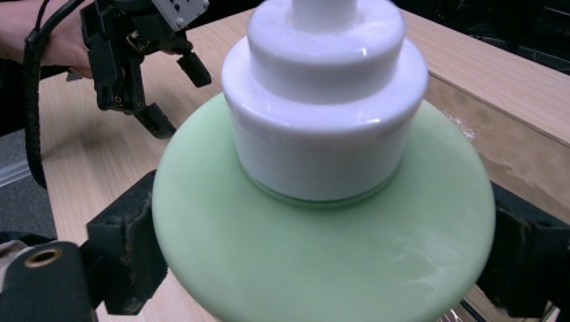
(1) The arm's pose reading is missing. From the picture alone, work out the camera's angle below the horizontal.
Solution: about 50°
